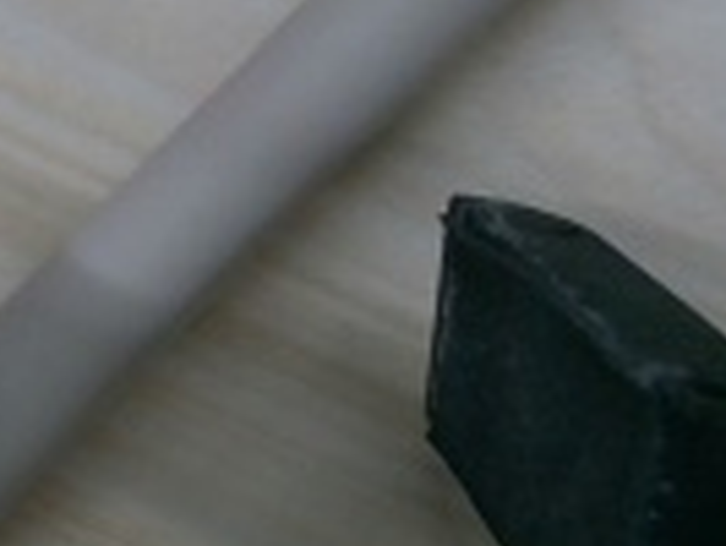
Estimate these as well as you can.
Find which of the point at column 581, row 319 and the point at column 406, row 281 lies farther from the camera.
=> The point at column 406, row 281
camera to the point at column 433, row 133 distance pls
[inches] Round it.
=> 5 in
Estimate the distance from the camera to the point at column 237, row 51. [inches] Round it.
=> 5 in
Find which of the point at column 215, row 111 and the point at column 515, row 406 lies farther from the camera.
=> The point at column 215, row 111
